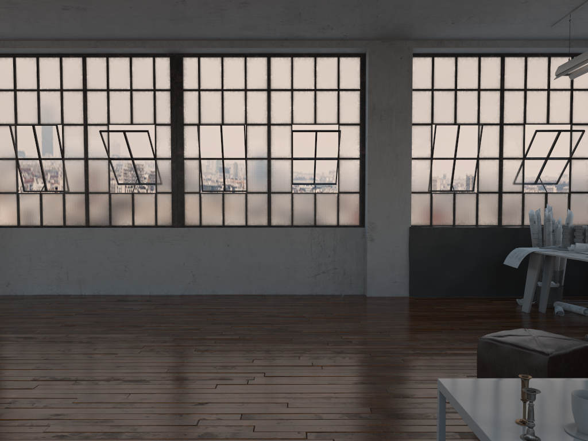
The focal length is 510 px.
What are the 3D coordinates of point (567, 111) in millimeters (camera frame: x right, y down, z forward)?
(3617, -1634, 6729)

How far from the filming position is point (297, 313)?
552 cm

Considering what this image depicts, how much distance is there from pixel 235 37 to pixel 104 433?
5116mm

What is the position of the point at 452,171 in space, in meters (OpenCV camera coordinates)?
(2.13, -0.85, 6.81)

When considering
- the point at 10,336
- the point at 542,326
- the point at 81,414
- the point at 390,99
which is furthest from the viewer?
the point at 390,99

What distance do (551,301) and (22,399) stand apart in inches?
209

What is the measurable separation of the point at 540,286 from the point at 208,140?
14.5 ft

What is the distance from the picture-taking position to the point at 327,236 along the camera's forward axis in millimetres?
6728

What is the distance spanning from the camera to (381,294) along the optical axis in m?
6.58

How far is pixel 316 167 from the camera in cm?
687

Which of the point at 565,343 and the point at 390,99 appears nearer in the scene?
the point at 565,343

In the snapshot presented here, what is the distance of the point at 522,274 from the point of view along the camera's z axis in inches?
258

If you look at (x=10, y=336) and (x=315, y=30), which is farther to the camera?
(x=315, y=30)

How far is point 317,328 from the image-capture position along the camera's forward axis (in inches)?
189

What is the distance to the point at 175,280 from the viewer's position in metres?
6.75

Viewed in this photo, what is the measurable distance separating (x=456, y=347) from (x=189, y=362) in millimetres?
2118

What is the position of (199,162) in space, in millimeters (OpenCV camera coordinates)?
(-1251, -960, 6744)

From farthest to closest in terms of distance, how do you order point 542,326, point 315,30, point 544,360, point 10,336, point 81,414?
point 315,30 > point 542,326 > point 10,336 > point 81,414 > point 544,360

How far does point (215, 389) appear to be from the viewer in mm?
3163

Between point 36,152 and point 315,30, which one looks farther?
point 36,152

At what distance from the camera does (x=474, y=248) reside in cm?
654

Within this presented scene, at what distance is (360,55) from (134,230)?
12.3ft

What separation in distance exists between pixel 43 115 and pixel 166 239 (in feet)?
7.59
